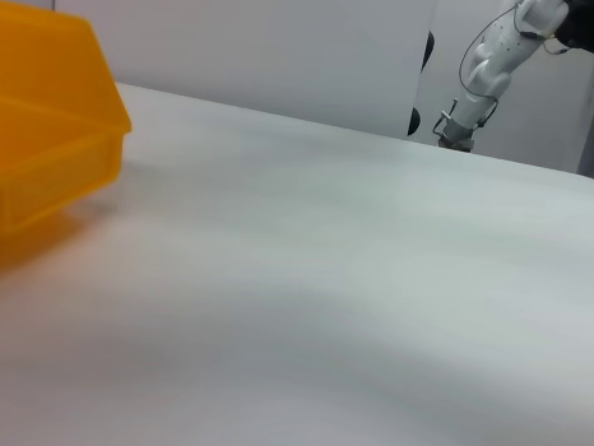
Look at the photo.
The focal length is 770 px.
Can you tell how far the spot at pixel (x=477, y=235) is from the camera?
A: 97 centimeters
B: 57 centimeters
C: 162 centimeters
B
Depth to the spot at pixel (x=298, y=182), please.
A: 103 centimeters
B: 62 centimeters
B
Looking at this photo, what's the depth of the spot at pixel (x=307, y=329)?
A: 41 centimeters
B: 10 centimeters
C: 5 centimeters
D: 20 centimeters
A
How far apart, point to point, are the spot at pixel (x=307, y=329) and the spot at pixel (x=348, y=26)?
A: 14 centimeters
B: 46 centimeters
C: 21 centimeters
D: 31 centimeters
B
Checking: how far is the spot at pixel (x=485, y=376) from my camera right now?
A: 23 centimeters
B: 40 centimeters
B
Depth of the spot at pixel (x=348, y=26) from the viewer?
A: 79 centimeters
B: 166 centimeters
C: 349 centimeters
D: 735 centimeters
A
